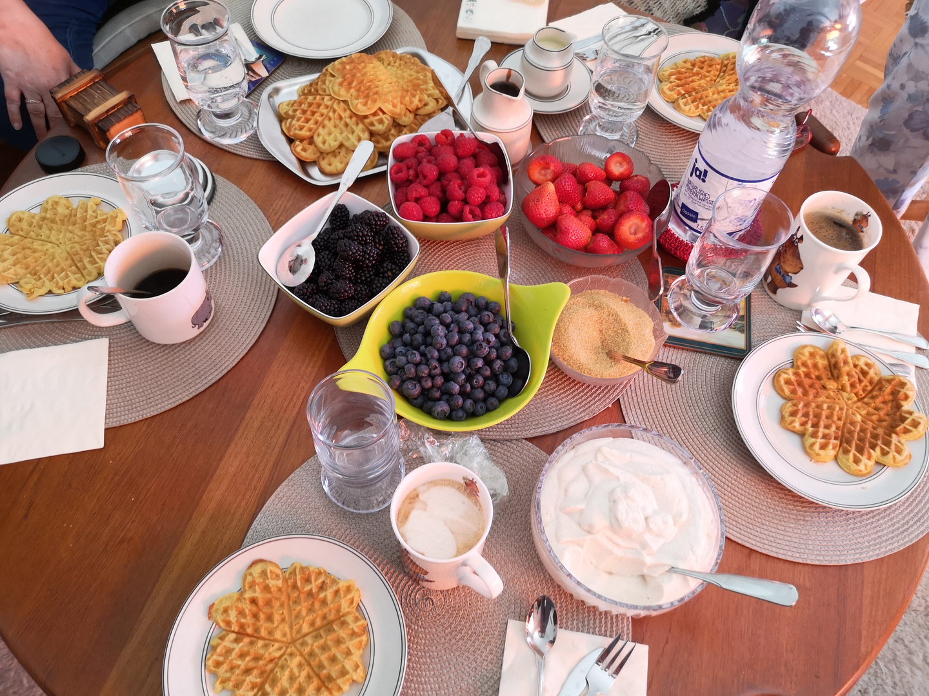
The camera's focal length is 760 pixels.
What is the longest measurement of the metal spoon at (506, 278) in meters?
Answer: About 0.170 m.
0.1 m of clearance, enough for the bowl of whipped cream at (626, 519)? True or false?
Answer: False.
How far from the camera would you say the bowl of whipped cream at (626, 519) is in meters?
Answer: About 0.662 m.
